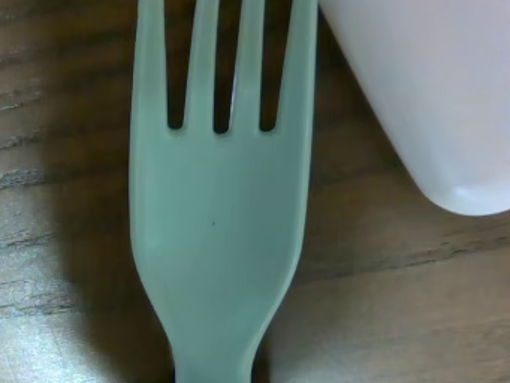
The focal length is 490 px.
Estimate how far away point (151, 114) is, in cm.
6.9
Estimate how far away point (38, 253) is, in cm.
7.9
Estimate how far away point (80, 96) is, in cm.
6.8
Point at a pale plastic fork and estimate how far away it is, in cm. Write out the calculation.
Pixel: (217, 183)
Opposite edges: (135, 258), (295, 265)
Size in the image = √((295 − 135)² + (265 − 258)²) = 160 px
True size ≈ 2.5 cm
Depth = focal length × true size / size in the image = 490 × 2.5 / 160 = 7.7 cm
